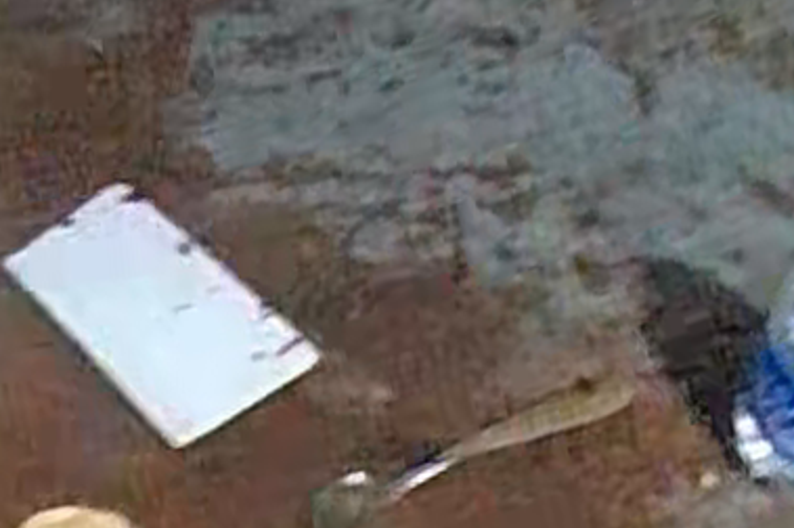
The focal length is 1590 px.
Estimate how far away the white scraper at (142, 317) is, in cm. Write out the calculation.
Edges: (69, 214), (253, 408)
Actual span ≈ 13.5 cm
Span in pixels = √((253 - 69)² + (408 - 214)²) = 267 px
Distance = focal length · actual span / span in pixels = 1590 · 13.5 / 267 = 80.4 cm
